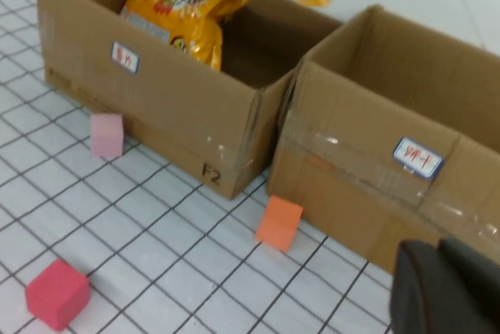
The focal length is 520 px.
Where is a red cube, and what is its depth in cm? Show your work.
Position in the image: (57, 294)
Edge pixels: (37, 316), (78, 272)
Span in the image = √((78 - 37)² + (316 - 272)²) = 60 px
Real span ≈ 4.8 cm
Depth = focal length · real span / span in the image = 520 · 4.8 / 60 = 41.6 cm
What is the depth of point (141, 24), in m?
0.62
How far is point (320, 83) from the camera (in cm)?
46.9
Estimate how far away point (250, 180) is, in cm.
59.4
